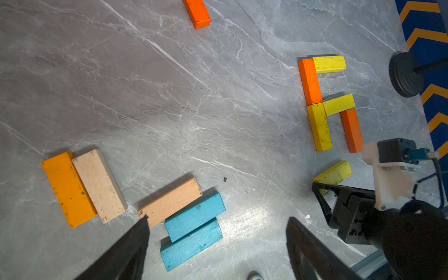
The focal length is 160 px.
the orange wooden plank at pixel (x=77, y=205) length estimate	8.6 cm
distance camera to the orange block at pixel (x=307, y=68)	32.4 cm
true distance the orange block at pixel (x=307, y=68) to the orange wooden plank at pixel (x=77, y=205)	43.9 cm
